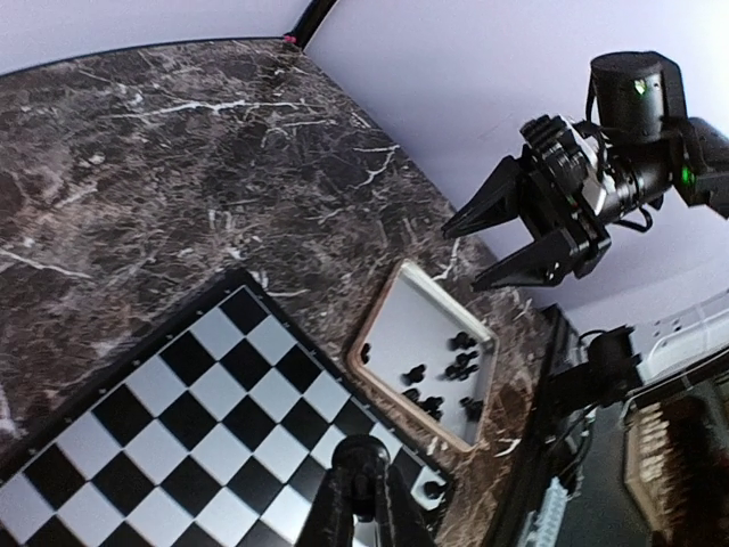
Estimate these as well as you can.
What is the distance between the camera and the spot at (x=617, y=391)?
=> 40.4 cm
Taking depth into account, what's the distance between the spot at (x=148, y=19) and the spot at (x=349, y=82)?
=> 40.3 cm
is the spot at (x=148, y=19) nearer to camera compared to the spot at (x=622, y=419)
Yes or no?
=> Yes
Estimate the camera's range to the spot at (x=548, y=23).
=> 47.2 cm
